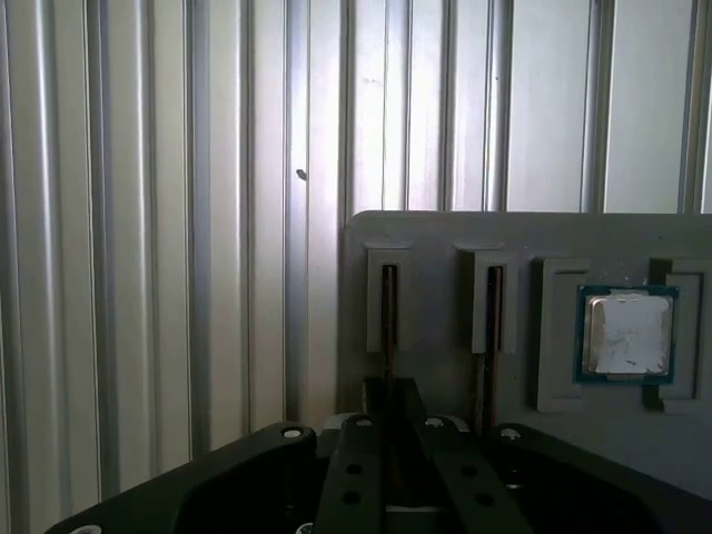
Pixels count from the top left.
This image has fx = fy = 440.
pixel 586,210 z distance from camera (inches): 6.9
estimated 3D distance, the grey holder @ 445,228 to the square silver processor chip @ 625,335 (inches): 3.0
camera depth of the square silver processor chip @ 625,335 (inches): 6.3
pixel 275,141 distance from pixel 361,204 (inches): 1.7
the grey holder @ 445,228 range from camera (inches): 6.6
pixel 425,94 distance to camera (inches): 6.8
